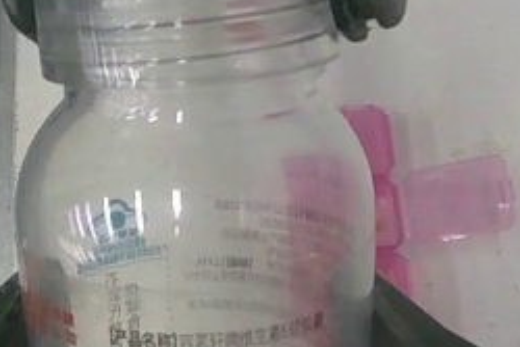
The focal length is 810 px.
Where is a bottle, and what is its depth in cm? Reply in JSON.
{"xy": [194, 202], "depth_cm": 9.4}
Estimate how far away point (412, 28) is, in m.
0.34
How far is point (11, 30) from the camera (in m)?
0.38
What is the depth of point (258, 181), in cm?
9.5
